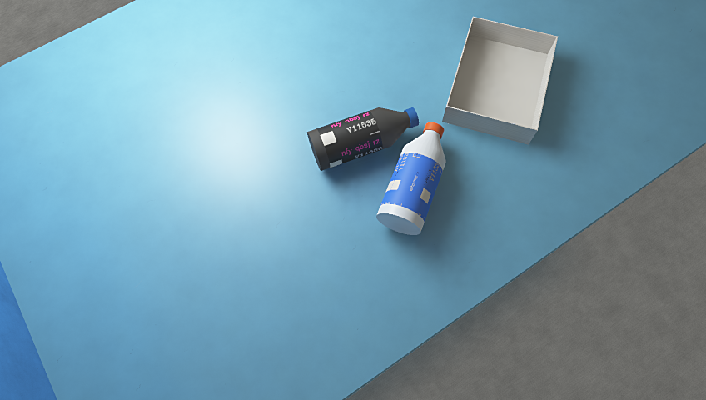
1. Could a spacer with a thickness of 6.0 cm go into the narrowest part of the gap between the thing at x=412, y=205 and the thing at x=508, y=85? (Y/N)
N
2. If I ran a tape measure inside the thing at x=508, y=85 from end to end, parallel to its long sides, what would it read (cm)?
18.0
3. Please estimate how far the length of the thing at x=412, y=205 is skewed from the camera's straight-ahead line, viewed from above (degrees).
25
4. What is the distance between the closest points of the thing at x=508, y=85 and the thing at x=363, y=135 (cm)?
4.7
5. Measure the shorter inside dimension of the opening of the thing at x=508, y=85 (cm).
13.9
